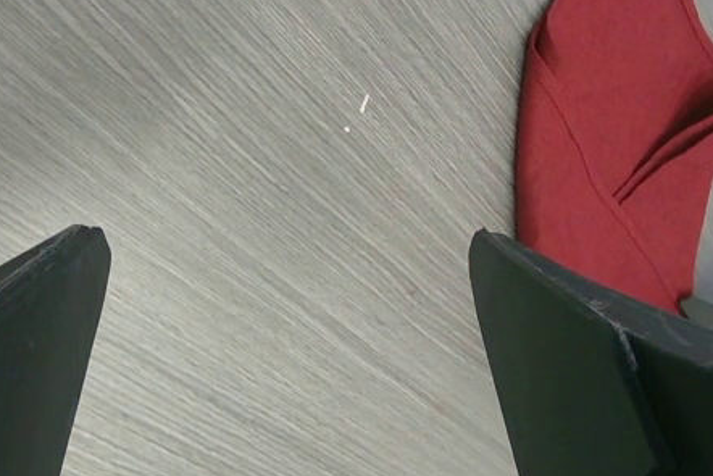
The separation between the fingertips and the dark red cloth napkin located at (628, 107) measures 16.0 inches.
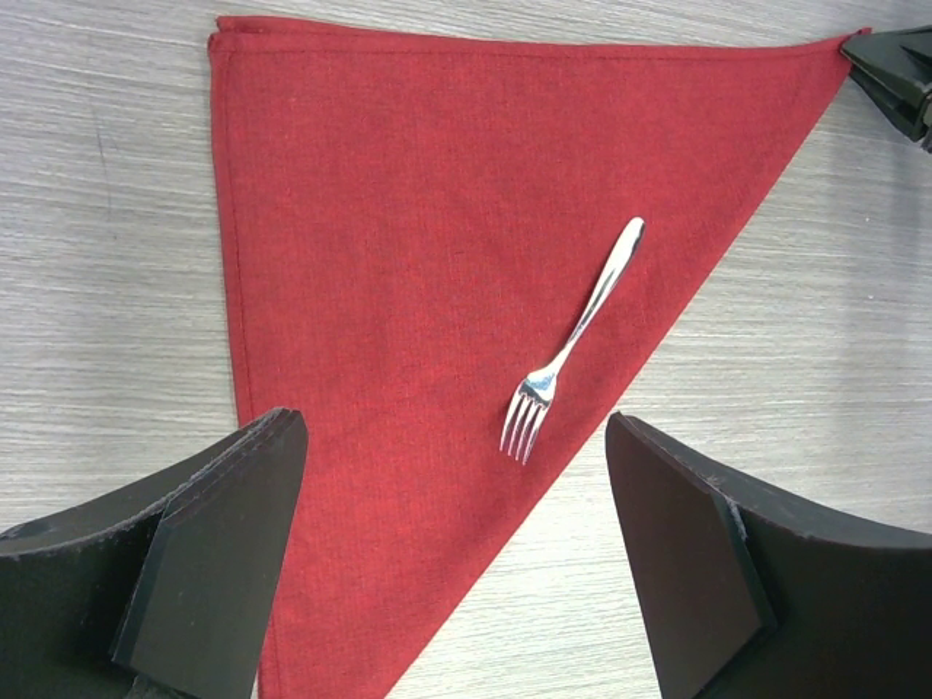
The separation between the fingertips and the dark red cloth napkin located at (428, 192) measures 9.8 inches.
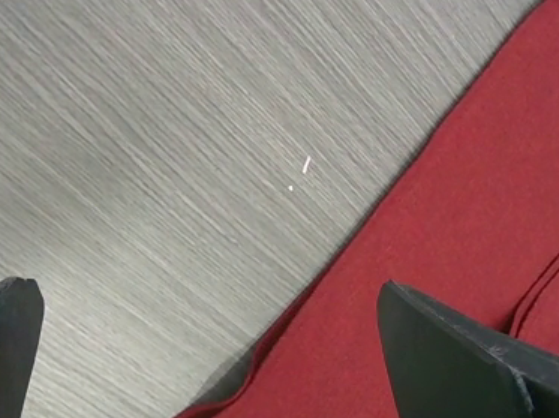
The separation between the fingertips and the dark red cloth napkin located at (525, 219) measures 14.6 inches.
